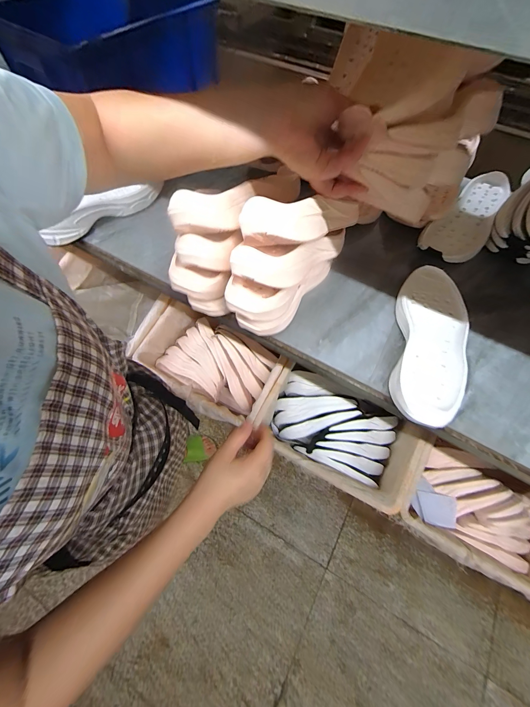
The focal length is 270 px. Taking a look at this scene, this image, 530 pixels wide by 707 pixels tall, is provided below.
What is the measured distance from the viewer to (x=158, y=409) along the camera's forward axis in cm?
48.7

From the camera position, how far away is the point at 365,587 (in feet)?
3.372

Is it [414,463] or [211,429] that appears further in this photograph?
[211,429]

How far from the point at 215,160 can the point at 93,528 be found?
1.632 ft

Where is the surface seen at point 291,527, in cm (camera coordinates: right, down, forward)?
(11.1, 71.6, 111.9)

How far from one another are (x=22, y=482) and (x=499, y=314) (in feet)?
2.142

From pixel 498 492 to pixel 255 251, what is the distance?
0.984 m

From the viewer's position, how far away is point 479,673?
0.916 m

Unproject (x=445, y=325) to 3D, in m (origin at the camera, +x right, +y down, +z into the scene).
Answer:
(0.292, -0.045, 0.441)

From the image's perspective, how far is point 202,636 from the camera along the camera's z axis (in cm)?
94.2

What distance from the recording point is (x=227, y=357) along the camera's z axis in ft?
3.064

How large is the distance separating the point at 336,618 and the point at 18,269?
4.424 ft

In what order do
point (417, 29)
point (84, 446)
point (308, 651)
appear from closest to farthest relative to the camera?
point (417, 29) → point (84, 446) → point (308, 651)

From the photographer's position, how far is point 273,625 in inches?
37.62

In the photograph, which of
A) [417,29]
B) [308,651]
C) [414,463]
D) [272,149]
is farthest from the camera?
[308,651]

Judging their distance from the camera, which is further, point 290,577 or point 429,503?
point 290,577

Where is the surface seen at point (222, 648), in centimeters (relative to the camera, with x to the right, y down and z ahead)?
(-14.5, 100.2, 92.5)

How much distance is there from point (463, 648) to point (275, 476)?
85.0cm

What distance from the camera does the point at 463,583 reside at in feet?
3.430

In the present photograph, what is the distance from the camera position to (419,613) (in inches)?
39.53

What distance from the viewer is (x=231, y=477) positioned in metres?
0.320

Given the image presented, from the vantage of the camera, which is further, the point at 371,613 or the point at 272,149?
the point at 371,613

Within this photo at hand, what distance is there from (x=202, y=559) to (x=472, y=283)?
126.4 cm
